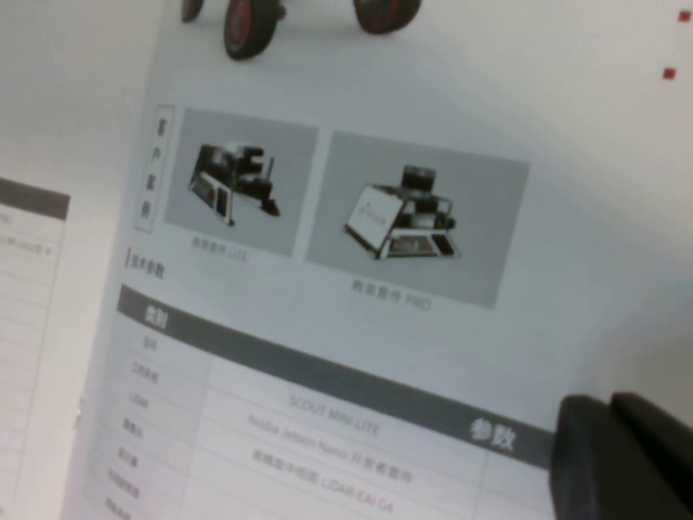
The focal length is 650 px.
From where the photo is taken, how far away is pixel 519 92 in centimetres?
12.9

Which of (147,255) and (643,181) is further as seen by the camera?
(147,255)

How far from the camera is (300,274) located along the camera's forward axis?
149 mm

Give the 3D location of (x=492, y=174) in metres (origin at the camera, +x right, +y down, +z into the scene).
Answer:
(0.029, -0.020, 0.130)

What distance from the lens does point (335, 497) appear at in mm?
143

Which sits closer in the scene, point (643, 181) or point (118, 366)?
point (643, 181)

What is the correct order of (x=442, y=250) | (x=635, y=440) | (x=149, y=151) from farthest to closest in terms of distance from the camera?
(x=149, y=151) > (x=442, y=250) > (x=635, y=440)

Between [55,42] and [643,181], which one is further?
[55,42]

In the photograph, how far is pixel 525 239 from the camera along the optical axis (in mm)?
127

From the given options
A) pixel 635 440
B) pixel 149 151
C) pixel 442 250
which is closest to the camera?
pixel 635 440

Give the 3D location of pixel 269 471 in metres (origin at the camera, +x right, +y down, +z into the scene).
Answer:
(-0.017, 0.045, 0.150)

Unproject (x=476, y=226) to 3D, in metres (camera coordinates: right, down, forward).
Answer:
(0.026, -0.009, 0.131)

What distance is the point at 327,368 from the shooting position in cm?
14.4

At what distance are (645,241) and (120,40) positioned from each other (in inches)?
5.79

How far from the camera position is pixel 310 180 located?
5.87 inches

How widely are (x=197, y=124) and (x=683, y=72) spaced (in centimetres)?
11.0

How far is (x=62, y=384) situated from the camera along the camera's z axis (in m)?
0.192

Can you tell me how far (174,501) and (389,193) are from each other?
92 millimetres

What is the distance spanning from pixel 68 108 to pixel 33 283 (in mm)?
53

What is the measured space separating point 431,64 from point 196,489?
11.2 centimetres

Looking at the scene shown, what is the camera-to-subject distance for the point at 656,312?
117 millimetres

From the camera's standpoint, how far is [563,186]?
0.124 m

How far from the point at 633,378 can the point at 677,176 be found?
0.036 m
